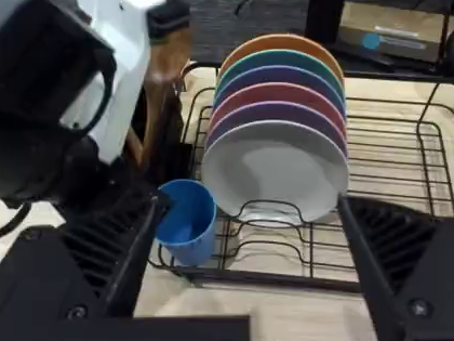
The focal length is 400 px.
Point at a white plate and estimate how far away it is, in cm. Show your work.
Location: (278, 166)
Edges: (201, 172), (348, 172)
Size in the image = 348 − 201 = 147 px
Actual size ≈ 17.2 cm
Distance from the camera = focal length × actual size / size in the image = 400 × 17.2 / 147 = 46.8 cm
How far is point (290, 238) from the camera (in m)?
0.53
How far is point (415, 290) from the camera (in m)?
0.12
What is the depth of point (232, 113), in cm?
44.3
